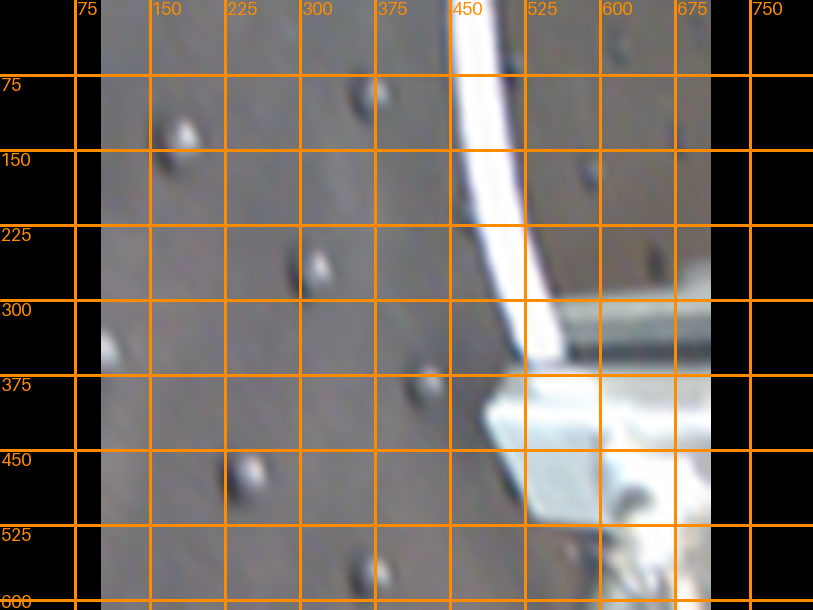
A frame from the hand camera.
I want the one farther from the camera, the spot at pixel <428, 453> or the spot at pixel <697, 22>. The spot at pixel <697, 22>
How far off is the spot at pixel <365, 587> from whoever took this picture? ~141 millimeters
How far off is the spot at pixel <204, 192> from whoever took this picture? ~125 millimeters
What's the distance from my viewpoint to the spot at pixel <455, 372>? ~153 millimeters
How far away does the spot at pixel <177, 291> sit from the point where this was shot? ~121 millimeters
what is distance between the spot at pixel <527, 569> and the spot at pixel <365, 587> ~34 millimeters
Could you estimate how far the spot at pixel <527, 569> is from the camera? ~161 millimeters
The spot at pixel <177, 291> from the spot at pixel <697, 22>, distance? ~145 millimeters
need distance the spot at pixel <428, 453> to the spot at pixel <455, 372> ~12 millimeters
